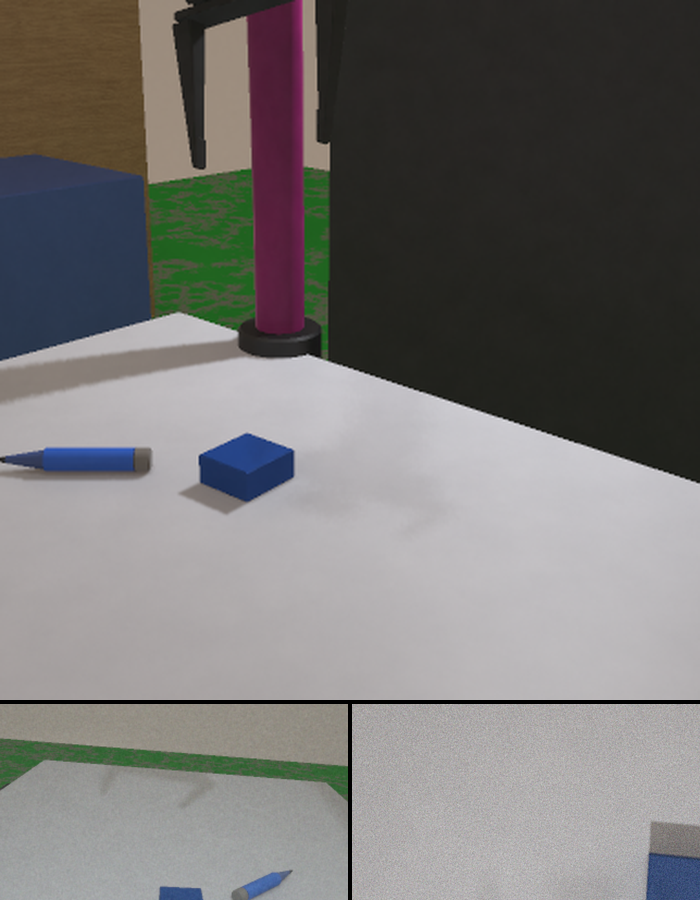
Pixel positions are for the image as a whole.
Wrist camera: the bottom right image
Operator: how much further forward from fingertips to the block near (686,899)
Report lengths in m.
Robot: 0.193 m
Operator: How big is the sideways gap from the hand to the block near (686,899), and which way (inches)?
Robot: Right: 3.9 in
